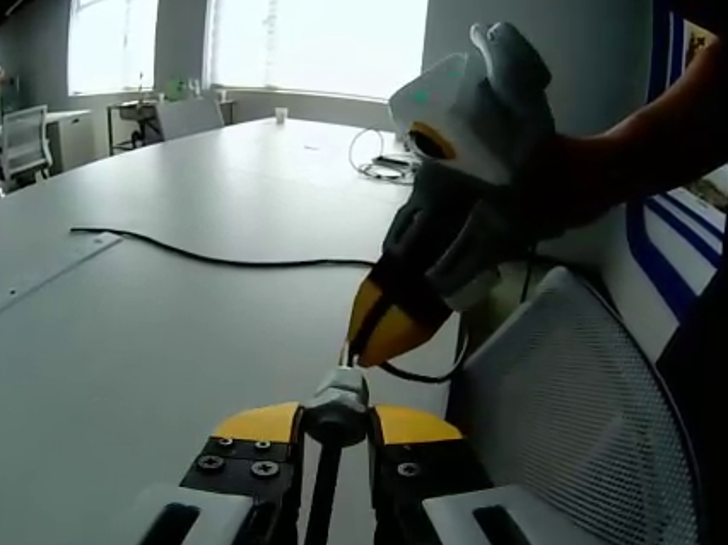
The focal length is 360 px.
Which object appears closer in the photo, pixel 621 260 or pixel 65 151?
pixel 621 260

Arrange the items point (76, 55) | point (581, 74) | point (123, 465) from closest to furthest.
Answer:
point (123, 465) < point (581, 74) < point (76, 55)

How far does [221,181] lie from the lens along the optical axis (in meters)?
0.870

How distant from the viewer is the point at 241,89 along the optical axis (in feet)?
8.142

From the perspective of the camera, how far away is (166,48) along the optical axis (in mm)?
2431

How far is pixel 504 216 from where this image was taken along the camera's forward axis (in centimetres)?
18.5

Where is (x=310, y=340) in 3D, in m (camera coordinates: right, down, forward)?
(-0.061, 0.079, 0.410)

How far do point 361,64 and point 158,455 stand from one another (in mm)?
2559

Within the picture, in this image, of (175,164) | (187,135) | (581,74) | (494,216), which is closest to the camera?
(494,216)

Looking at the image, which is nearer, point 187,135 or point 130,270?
point 130,270

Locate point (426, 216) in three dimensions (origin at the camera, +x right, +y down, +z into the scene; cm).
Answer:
(3.9, -3.5, 22.1)

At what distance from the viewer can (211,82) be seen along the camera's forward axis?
2.536m

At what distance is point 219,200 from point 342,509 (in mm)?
691

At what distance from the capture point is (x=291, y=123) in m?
1.861

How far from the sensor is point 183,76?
8.263 ft

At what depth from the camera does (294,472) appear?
0.258 feet

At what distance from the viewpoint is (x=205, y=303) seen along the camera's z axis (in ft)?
1.436

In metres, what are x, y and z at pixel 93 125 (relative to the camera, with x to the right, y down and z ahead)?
(-2.716, -1.444, 2.661)

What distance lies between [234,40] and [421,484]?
10.304 feet

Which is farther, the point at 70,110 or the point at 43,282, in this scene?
the point at 70,110

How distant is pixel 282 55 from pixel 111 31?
7.546ft

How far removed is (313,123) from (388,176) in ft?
3.626

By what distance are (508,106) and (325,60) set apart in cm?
259.4
